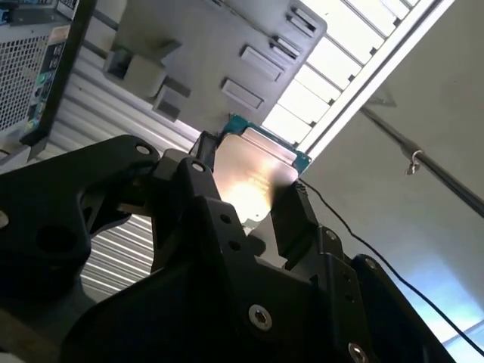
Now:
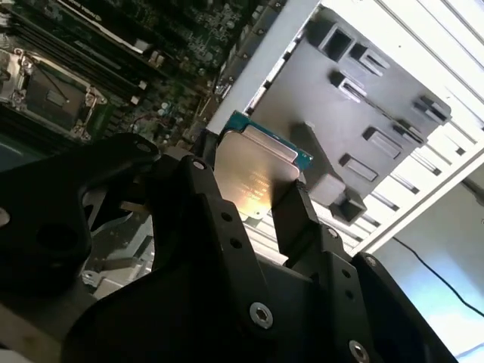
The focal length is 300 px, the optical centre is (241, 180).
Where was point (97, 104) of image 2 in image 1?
out of view
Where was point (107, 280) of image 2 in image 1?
out of view
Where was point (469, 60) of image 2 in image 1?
out of view
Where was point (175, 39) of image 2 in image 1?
out of view
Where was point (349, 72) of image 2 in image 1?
out of view
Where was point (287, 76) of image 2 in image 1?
out of view
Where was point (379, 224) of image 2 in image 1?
hidden
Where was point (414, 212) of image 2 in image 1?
[314, 148]
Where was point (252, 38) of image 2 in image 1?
out of view
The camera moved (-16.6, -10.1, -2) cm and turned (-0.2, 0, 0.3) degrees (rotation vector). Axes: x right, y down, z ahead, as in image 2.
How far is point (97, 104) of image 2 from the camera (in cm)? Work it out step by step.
In image 1: out of view, so can't triangulate
Depth: about 35.6 cm
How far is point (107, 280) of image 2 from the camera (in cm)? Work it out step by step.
In image 1: out of view, so can't triangulate
Depth: about 30.0 cm
